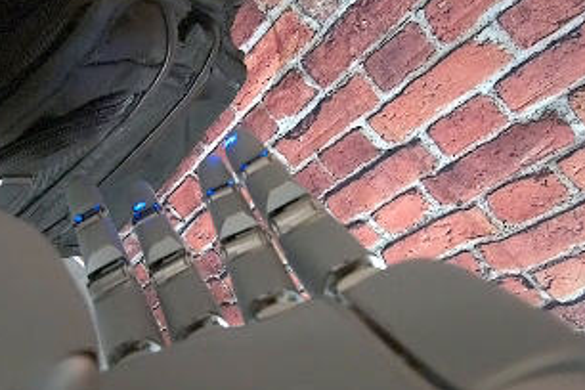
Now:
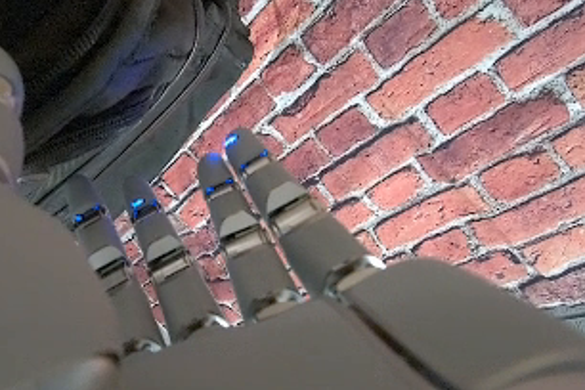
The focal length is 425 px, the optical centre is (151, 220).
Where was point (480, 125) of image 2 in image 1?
[484, 146]
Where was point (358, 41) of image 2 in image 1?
[357, 64]
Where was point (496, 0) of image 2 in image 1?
[492, 24]
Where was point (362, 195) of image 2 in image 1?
[367, 218]
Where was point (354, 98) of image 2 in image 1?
[356, 121]
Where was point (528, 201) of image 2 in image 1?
[537, 224]
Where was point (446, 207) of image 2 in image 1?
[453, 230]
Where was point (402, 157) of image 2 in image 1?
[406, 179]
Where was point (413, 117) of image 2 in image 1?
[416, 139]
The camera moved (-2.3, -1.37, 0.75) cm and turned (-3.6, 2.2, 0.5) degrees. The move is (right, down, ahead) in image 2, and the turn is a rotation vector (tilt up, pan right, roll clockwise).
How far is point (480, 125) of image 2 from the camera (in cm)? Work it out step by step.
In image 1: (484, 146)
Lens distortion: small, but non-square pixels can throw off triangulation
Estimated depth ~ 62.7 cm
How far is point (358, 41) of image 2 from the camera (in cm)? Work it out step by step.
In image 1: (357, 64)
Lens distortion: small, but non-square pixels can throw off triangulation
Estimated depth ~ 64.0 cm
